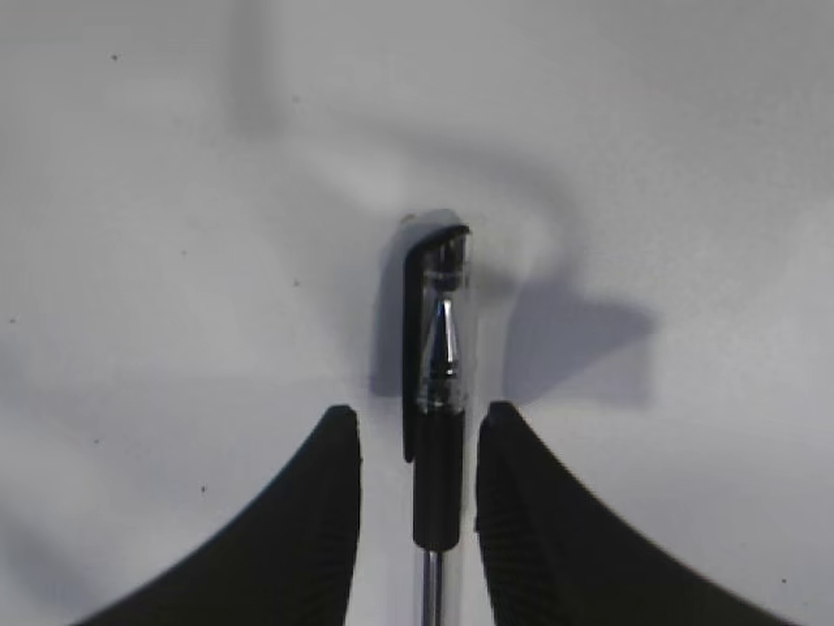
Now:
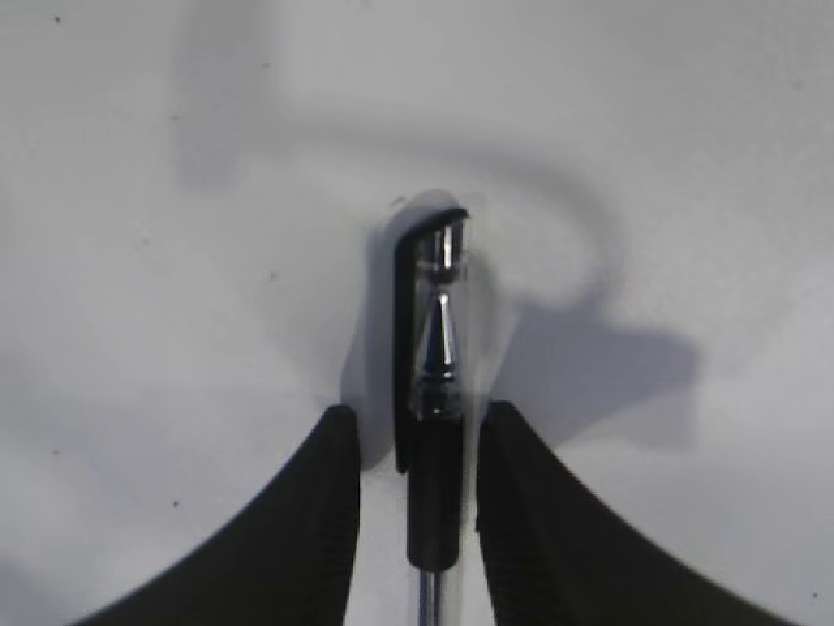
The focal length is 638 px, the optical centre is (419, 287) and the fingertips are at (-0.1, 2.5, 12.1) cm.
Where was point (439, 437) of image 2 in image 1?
[442, 429]
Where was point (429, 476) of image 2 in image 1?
[433, 463]
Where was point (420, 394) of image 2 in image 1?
[426, 390]
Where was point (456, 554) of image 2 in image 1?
[457, 537]
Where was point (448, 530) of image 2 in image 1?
[451, 512]
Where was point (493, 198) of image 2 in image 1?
[492, 213]
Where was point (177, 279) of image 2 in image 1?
[213, 282]
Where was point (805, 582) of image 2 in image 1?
[771, 567]
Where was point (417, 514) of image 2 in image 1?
[422, 500]
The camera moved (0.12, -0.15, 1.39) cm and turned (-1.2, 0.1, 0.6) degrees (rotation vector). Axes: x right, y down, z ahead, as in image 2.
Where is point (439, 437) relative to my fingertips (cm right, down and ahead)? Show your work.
Same point in image 1: (442, 429)
Lens distortion: small
Corrected for the turn = (442, 429) rotated by (1.2, -0.1, -0.6) degrees = (442, 415)
Disparity in y = 415 − 437 = -22 px
Pixels from centre = 415 − 287 = 128 px
Depth = (focal length × move down − pixels from centre × move ahead) ÷ disparity = (638 × (-0.15) − 128 × 1.39) ÷ (-22) = (-95.7 − 177.92) ÷ (-22) = -273.62 ÷ (-22) = 12.4 cm
Right of the camera = (x − centre x) × depth ÷ focal length = (439 − 419) × 12.4 ÷ 638 = 0.4 cm
Down from the camera = (y − centre y) × depth ÷ focal length = (437 − 287) × 12.4 ÷ 638 = 2.9 cm
Offset = (right, down, depth) − fingertips = (0.4, 2.9, 12.4) − (-0.1, 2.5, 12.1) = (0.5, 0.4, 0.3) cm
If I closed now, would that point be between the fingertips? yes
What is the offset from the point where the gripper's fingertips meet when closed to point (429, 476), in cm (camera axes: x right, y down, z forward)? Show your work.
Same point in image 1: (433, 463)
Lens distortion: small
Corrected for the turn = (433, 463) rotated by (1.2, -0.1, -0.6) degrees = (434, 449)
Disparity in y = 449 − 476 = -27 px
Pixels from centre = 449 − 287 = 162 px
Depth = (focal length × move down − pixels from centre × move ahead) ÷ disparity = (638 × (-0.15) − 162 × 1.39) ÷ (-27) = (-95.7 − 225.18) ÷ (-27) = -320.88 ÷ (-27) = 11.9 cm
Right of the camera = (x − centre x) × depth ÷ focal length = (429 − 419) × 11.9 ÷ 638 = 0.2 cm
Down from the camera = (y − centre y) × depth ÷ focal length = (476 − 287) × 11.9 ÷ 638 = 3.5 cm
Offset = (right, down, depth) − fingertips = (0.2, 3.5, 11.9) − (-0.1, 2.5, 12.1) = (0.3, 1.0, -0.2) cm
If I closed now, would that point be between the fingertips? yes
